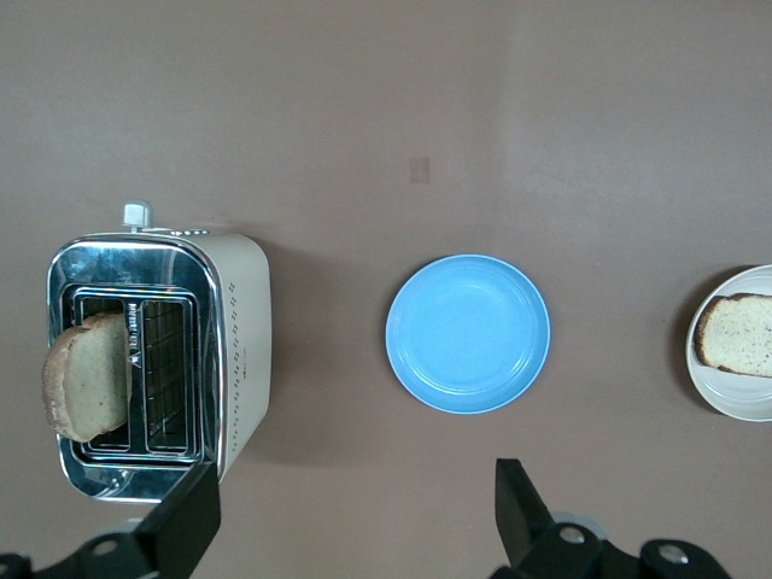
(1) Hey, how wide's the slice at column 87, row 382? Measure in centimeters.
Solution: 7.1
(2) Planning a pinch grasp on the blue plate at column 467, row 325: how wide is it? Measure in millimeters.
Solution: 198
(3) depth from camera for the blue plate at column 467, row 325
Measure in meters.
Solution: 0.581
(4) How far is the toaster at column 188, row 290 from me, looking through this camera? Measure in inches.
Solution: 15.6
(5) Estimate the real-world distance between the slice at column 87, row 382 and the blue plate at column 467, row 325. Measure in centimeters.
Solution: 40.1
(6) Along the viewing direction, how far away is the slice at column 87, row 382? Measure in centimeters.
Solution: 38.7
